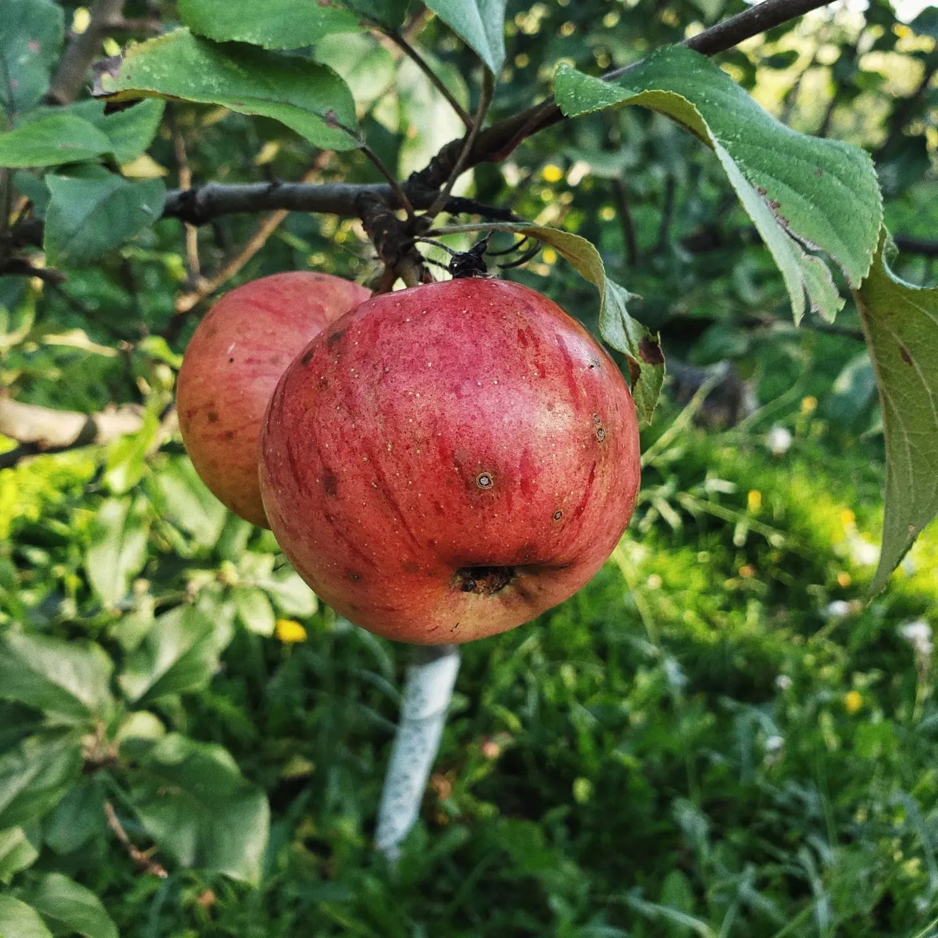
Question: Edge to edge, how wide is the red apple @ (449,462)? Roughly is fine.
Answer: Around 8 centimeters.

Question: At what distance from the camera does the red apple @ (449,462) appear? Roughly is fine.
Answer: Around 26 centimeters.

